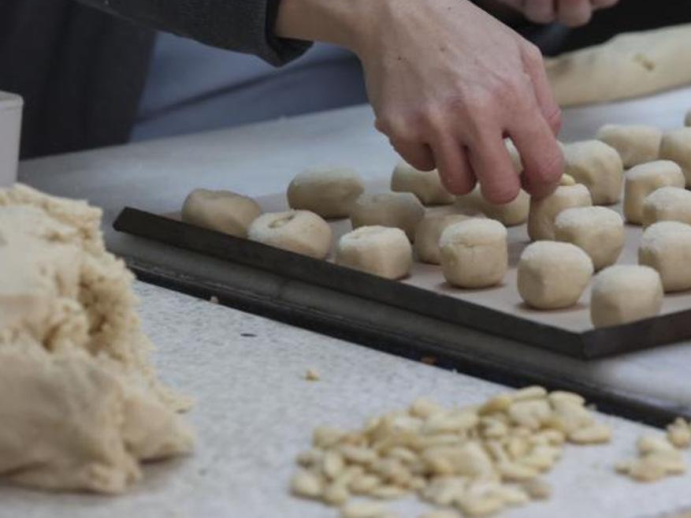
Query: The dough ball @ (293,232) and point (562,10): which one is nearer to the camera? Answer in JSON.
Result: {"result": "dough ball @ (293,232)"}
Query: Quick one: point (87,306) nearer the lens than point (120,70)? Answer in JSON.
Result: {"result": true}
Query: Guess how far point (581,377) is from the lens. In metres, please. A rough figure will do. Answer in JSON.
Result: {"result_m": 1.3}
